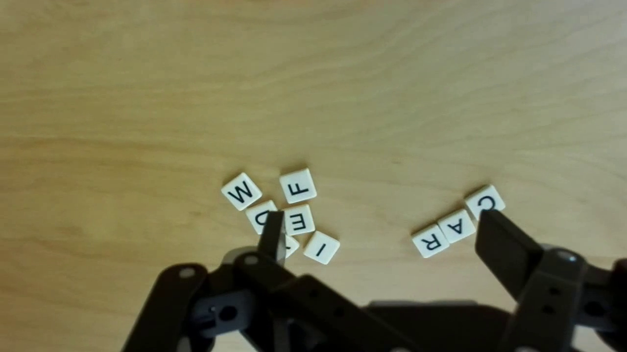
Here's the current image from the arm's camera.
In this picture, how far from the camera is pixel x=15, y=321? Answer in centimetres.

26.7 centimetres.

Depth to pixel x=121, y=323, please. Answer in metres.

0.267 metres.

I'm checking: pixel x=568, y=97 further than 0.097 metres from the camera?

Yes.

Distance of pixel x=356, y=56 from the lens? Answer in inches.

7.7 inches.

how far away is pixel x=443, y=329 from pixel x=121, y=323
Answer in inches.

10.3 inches.

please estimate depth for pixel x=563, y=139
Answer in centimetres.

21.0 centimetres.

